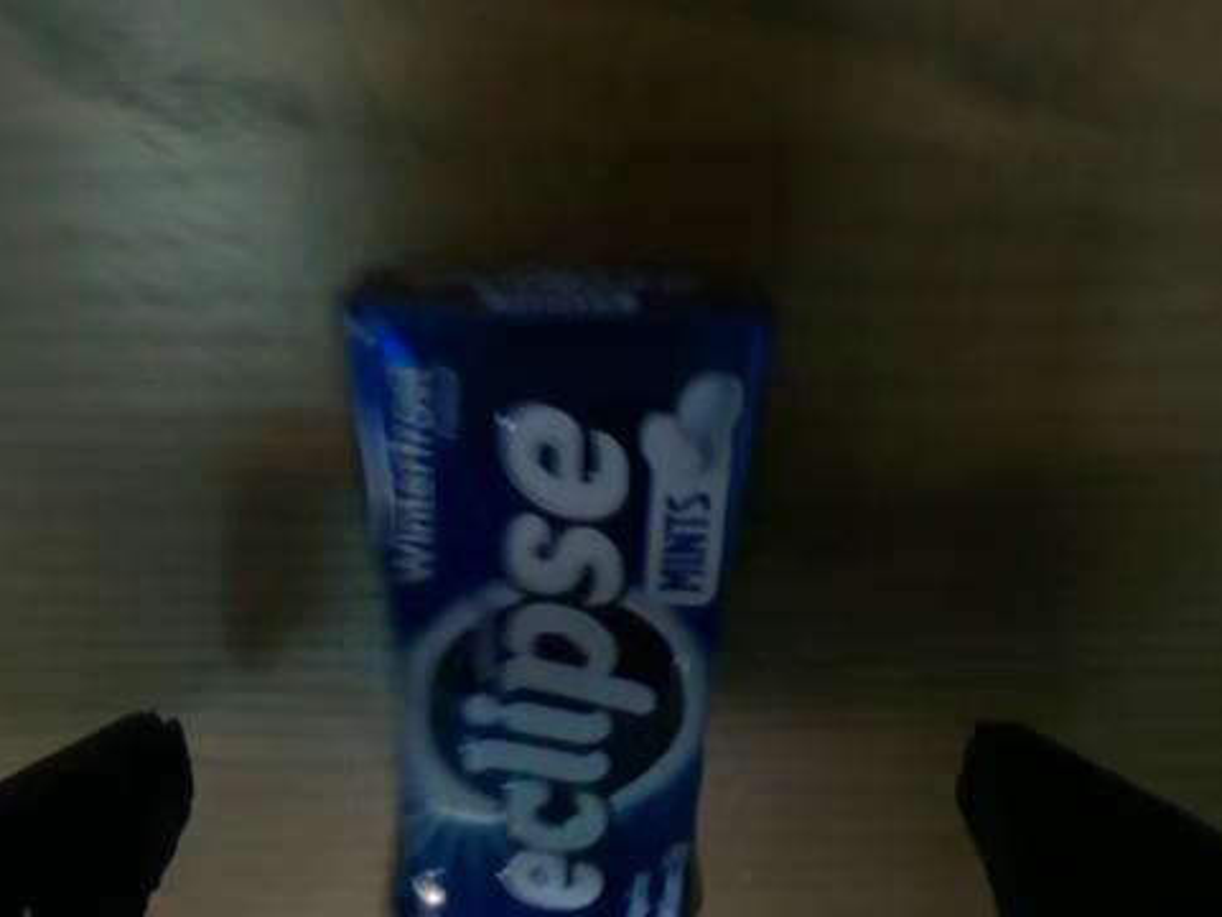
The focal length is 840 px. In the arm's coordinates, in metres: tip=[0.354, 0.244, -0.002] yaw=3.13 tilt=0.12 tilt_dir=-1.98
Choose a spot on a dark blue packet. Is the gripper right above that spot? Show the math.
Dark blue packet: pixel (556, 385)
Where the gripper would land: (586, 722)
Offset right in the picture ≈ -0.005 m
Offset up in the picture ≈ 0.044 m
Picture right, in the arm's axes = (cos(yaw), sin(yaw)) = (cos(3.13), sin(3.13)) = (-1.000, 0.012)
Picture up, in the arm's axes = (-sin(yaw), cos(yaw)) = (-0.012, -1.000)
Move = offset right × picture right + offset up × picture up = -0.005 × (-1.000, 0.012) + 0.044 × (-0.012, -1.000) = (0.004, -0.044) m
Goal = tip + move = (0.354, 0.244) + (0.004, -0.044) = (0.358, 0.200) m
Length of the move = √(0.004² + (-0.044)²) = 0.044 m
Lined up (within 0.02 m)? 0.044 ≥ 0.02, so no
